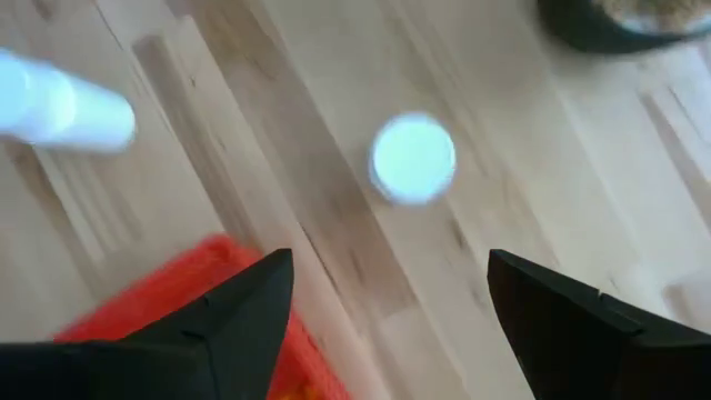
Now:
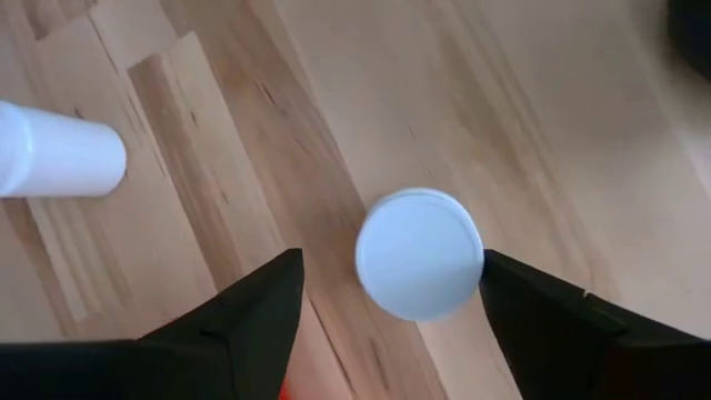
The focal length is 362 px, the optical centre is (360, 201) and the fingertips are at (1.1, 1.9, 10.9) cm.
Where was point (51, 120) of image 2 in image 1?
[82, 83]
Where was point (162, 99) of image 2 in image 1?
[165, 69]
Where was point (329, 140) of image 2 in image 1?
[308, 98]
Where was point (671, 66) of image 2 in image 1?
[545, 36]
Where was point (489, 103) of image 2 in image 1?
[428, 69]
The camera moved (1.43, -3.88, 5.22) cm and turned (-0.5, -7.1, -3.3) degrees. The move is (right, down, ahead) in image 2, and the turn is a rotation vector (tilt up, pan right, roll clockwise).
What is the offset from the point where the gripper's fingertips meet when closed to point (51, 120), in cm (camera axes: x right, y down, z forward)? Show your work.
Match in image 1: (82, 83)
Lens distortion: small
Corrected for the turn = (82, 83) rotated by (0.5, 7.1, 3.3) degrees = (153, 76)
Shift in x = 153 - 51 = 102 px
Pixels from centre = 153 - 360 = -207 px
Depth = (focal length * move right - pixels from centre * move ahead) / shift = (362 * 1.43 - (-207) * 5.22) / 102 = (517.66 - (-1080.54)) / 102 = 1598.2 / 102 = 15.7 cm
Right of the camera ≈ -13.6 cm
Down from the camera ≈ -3.5 cm
From the fingertips = (right, down, depth) - fingertips = (-13.6, -3.5, 15.7) - (1.1, 1.9, 10.9) = (-14.7, -5.4, 4.8) cm
Between the fingers? no
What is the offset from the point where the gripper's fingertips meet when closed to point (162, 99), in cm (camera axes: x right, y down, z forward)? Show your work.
Match in image 1: (165, 69)
Lens distortion: small
Corrected for the turn = (165, 69) rotated by (0.5, 7.1, 3.3) degrees = (226, 64)
Shift in x = 226 - 162 = 64 px
Pixels from centre = 226 - 360 = -134 px
Depth = (focal length * move right - pixels from centre * move ahead) / shift = (362 * 1.43 - (-134) * 5.22) / 64 = (517.66 - (-699.48)) / 64 = 1217.14 / 64 = 19.0 cm
Right of the camera ≈ -10.5 cm
Down from the camera ≈ -5.4 cm
From the fingertips = (right, down, depth) - fingertips = (-10.5, -5.4, 19.0) - (1.1, 1.9, 10.9) = (-11.6, -7.3, 8.1) cm
Between the fingers? no
